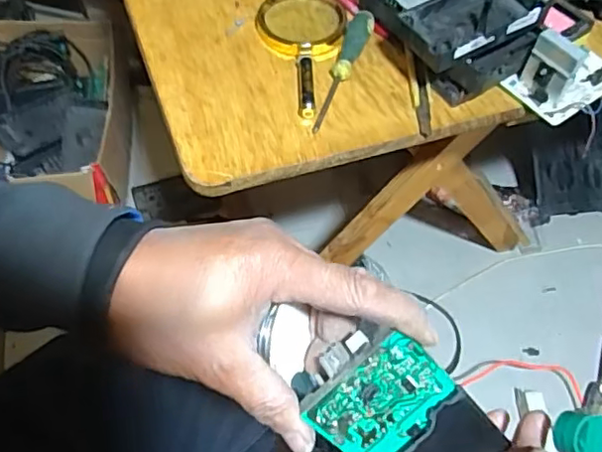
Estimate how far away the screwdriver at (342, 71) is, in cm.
57.2
